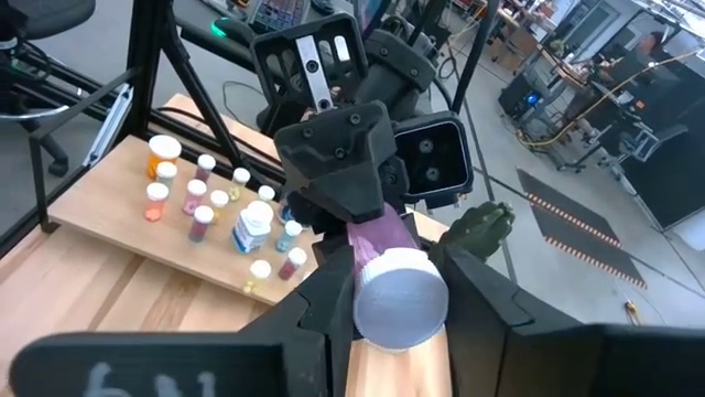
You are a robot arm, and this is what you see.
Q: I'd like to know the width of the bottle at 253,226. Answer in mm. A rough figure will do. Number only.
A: 50
